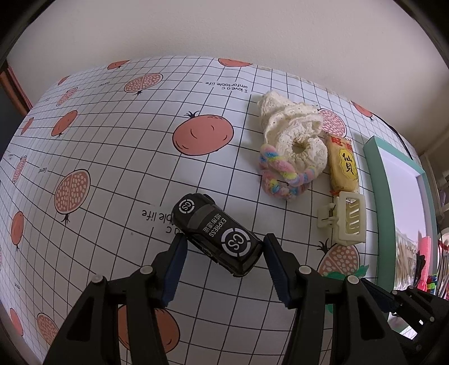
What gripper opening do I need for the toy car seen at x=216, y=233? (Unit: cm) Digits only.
3.1
